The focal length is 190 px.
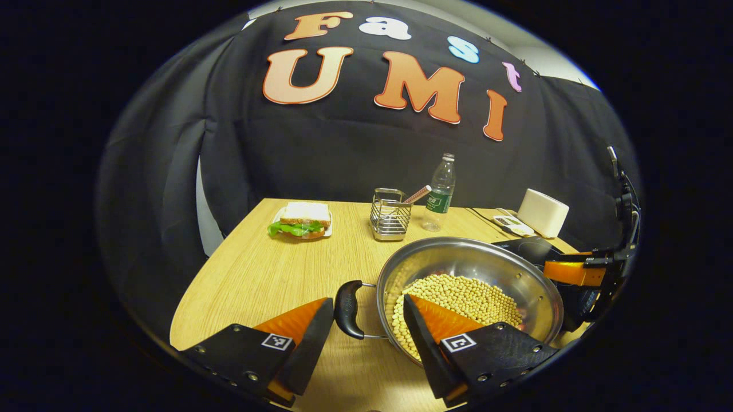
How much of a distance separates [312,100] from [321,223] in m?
0.472

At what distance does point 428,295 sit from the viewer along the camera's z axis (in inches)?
9.39

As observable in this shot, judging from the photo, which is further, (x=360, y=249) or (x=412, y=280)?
(x=360, y=249)

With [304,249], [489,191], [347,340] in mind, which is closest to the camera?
[347,340]

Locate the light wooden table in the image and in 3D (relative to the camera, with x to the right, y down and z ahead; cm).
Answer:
[263,274], at (-17.0, 12.1, 25.2)

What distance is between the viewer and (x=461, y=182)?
2.446 feet

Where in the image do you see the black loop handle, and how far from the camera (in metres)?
(347, 309), 0.139 metres

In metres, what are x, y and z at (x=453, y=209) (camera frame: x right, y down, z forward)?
(0.348, -0.005, 0.668)

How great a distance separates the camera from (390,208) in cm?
38.4

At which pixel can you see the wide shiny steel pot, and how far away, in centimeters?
[469,286], 25.2 centimeters

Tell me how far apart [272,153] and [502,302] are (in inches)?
30.81

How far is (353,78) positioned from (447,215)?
2.100 feet

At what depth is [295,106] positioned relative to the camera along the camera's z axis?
490 mm

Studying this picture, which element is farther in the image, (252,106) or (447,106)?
(447,106)

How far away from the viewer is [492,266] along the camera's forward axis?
0.858ft

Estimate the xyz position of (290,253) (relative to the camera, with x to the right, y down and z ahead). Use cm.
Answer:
(-14.5, 9.3, 32.2)

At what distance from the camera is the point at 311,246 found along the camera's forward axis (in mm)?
352

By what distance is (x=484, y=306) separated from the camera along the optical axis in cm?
20.5

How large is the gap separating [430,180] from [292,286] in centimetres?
67.0

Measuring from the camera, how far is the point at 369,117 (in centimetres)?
55.5
